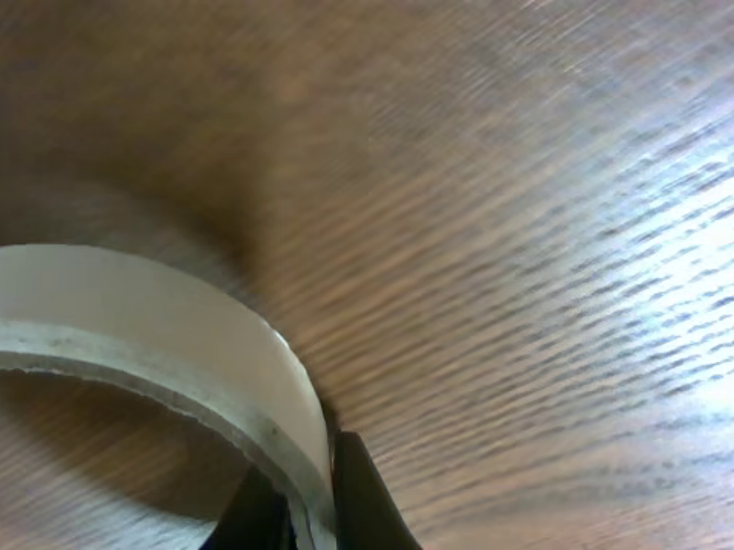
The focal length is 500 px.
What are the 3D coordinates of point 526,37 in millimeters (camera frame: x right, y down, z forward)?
(22, -33, 71)

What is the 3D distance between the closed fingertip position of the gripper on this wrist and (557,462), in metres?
0.049

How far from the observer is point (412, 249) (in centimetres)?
8.4

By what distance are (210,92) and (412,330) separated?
0.052m

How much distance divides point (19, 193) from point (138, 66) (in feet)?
0.103

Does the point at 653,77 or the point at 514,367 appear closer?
the point at 653,77

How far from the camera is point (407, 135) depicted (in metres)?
0.076

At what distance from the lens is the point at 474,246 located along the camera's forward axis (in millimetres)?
84

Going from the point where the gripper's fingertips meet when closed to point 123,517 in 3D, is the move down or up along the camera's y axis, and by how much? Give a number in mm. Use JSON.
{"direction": "down", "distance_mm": 22}

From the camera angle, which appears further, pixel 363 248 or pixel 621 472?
pixel 621 472

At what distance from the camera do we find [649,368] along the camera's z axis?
0.306 feet

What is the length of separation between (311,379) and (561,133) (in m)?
0.059

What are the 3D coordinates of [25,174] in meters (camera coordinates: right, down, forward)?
(-0.057, -0.017, 0.077)

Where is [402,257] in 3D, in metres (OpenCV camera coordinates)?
(0.006, -0.003, 0.084)

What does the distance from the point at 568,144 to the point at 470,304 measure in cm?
3.0

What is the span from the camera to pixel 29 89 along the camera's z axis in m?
0.072

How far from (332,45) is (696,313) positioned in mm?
74

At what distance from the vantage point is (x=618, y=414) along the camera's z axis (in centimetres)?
9.8

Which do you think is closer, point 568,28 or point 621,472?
point 568,28

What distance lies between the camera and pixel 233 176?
0.078m

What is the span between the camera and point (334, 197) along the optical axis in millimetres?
80

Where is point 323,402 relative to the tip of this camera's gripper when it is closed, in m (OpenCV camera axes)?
(0.002, -0.010, 0.002)

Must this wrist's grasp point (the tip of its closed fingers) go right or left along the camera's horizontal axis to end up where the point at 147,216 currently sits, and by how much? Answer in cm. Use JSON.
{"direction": "left", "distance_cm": 2.7}

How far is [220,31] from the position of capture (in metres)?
0.069

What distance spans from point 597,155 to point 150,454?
10.1 cm
